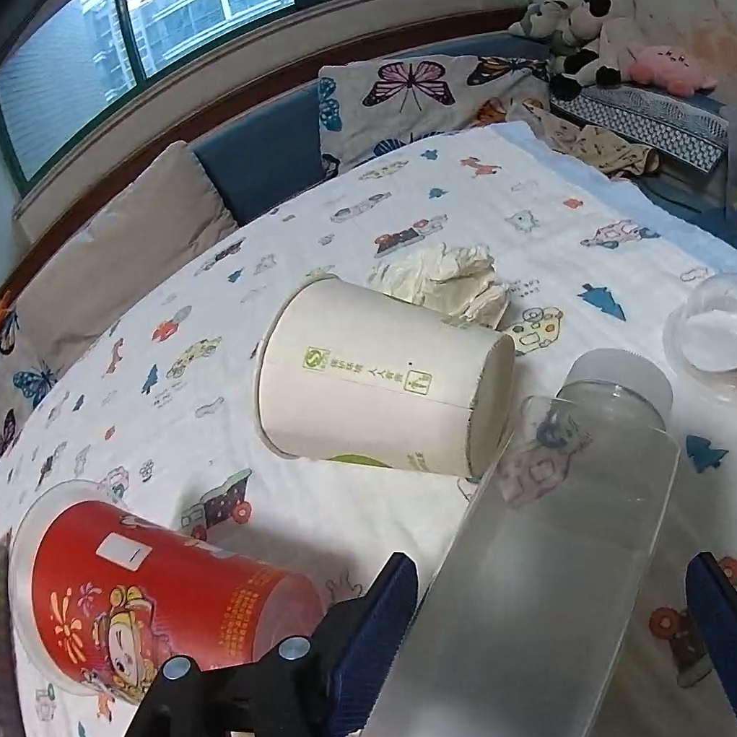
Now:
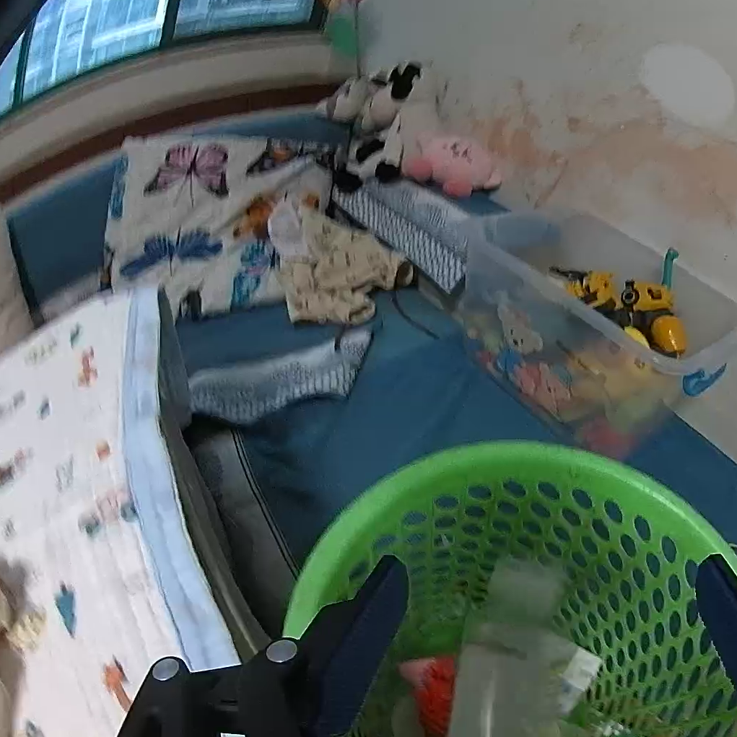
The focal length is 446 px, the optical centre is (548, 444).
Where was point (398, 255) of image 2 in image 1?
[642, 145]
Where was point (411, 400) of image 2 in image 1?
hidden
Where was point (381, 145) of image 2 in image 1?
[595, 54]
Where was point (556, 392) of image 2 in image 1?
out of view
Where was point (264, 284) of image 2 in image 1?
hidden
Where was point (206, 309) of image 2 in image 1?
hidden
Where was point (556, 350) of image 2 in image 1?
out of view
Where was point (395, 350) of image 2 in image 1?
hidden
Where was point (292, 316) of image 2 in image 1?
hidden
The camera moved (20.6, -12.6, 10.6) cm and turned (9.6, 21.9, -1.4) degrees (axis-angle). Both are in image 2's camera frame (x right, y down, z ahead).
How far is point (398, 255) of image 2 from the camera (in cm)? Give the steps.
Match in image 1: (642, 145)
Lens distortion: too large to triangulate
Estimated depth ≈ 86.7 cm
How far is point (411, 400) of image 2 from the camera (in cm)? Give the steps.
Match in image 1: hidden, so can't triangulate
Estimated depth ≈ 69.8 cm
